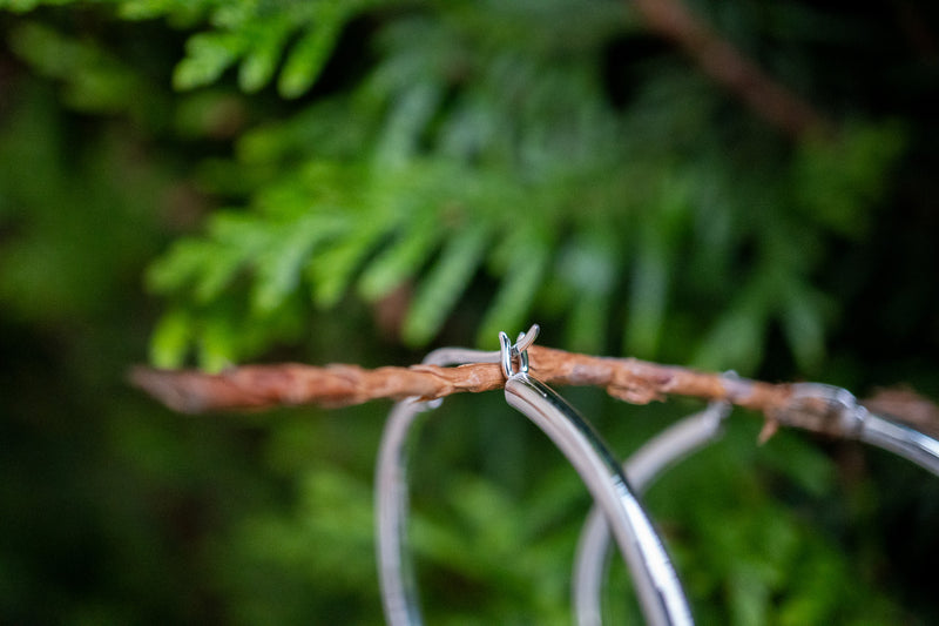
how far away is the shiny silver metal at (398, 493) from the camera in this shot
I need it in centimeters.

7.8

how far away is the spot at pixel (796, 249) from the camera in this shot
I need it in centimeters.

11.6

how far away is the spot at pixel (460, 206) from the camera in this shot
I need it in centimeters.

11.1

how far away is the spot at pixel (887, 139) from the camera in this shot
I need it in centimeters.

11.1

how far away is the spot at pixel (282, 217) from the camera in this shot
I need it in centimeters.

10.3

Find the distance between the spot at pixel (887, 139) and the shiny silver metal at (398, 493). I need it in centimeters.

7.3

